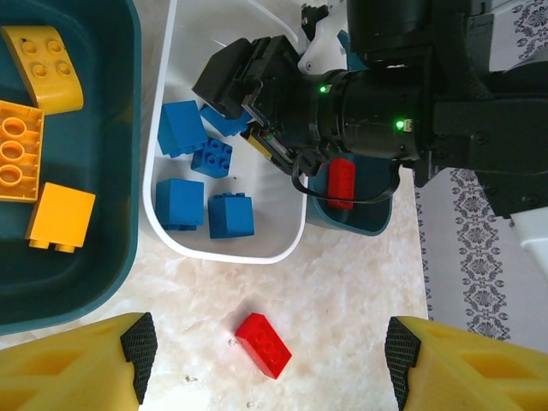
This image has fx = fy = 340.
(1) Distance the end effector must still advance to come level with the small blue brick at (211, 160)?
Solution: 240 mm.
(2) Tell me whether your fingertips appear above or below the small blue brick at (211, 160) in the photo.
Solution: Below.
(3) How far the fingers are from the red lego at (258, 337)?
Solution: 264 mm.
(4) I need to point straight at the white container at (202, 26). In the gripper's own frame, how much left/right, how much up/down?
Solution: Left: 69 mm, then up: 89 mm.
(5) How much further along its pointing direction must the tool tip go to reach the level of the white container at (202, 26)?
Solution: 311 mm.
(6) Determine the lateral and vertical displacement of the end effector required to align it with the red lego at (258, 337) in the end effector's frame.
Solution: Left: 12 mm, then down: 195 mm.
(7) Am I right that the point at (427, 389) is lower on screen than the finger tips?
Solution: Yes.
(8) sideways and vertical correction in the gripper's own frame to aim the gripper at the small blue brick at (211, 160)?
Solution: Left: 57 mm, then down: 28 mm.
